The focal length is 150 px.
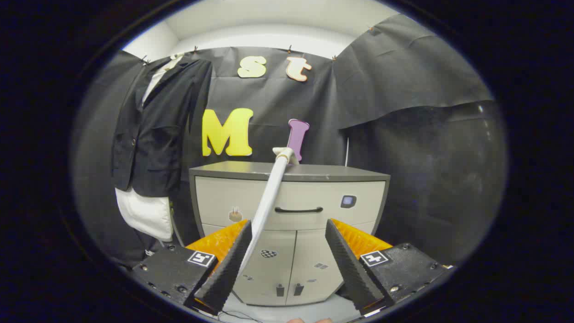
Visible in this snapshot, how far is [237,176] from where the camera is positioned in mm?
331

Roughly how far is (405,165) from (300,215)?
49.5 centimetres

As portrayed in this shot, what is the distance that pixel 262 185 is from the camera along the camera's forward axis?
336mm

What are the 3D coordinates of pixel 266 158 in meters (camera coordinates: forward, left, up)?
(0.902, 0.125, 0.024)

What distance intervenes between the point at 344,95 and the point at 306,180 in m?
0.801

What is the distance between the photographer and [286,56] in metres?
0.873

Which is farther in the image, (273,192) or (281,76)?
(281,76)

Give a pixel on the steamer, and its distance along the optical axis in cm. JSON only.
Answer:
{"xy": [268, 198], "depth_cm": 29.4}

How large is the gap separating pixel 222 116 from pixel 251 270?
936mm

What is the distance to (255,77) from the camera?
0.852 metres

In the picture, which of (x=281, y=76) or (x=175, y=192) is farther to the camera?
(x=281, y=76)

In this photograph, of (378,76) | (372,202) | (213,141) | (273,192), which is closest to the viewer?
(273,192)

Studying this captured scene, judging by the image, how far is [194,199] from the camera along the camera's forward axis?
0.328m

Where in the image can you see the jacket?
(158, 130)

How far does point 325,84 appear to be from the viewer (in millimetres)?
917

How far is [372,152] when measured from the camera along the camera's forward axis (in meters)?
0.686

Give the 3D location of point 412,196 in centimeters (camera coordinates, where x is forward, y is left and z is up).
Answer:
(41.1, -50.4, -16.0)

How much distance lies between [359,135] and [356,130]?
4.9 cm

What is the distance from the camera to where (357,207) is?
360mm
